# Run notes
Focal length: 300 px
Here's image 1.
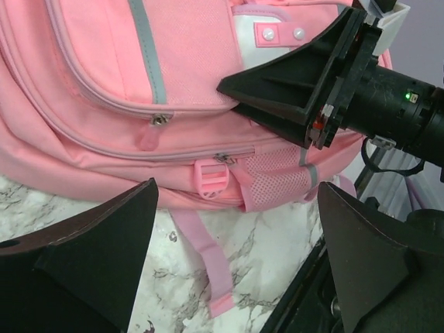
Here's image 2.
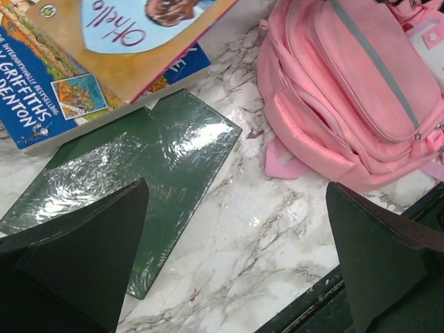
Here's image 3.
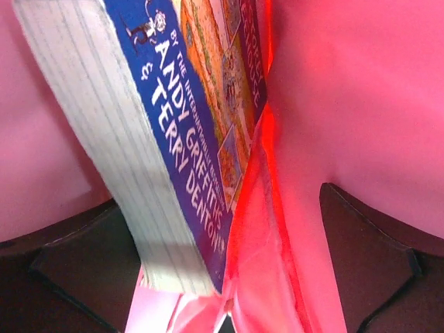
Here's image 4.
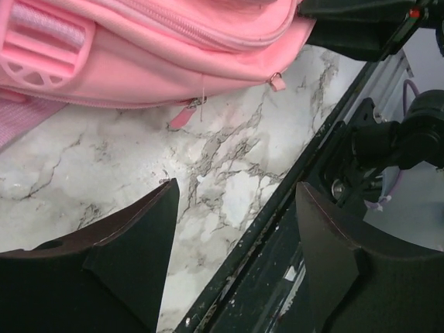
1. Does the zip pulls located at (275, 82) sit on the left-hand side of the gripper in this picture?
No
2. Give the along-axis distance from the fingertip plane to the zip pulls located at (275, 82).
0.097 m
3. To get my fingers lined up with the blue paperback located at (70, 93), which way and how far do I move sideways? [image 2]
0.160 m to the left
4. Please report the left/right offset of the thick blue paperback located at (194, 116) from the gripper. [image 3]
0.014 m to the left
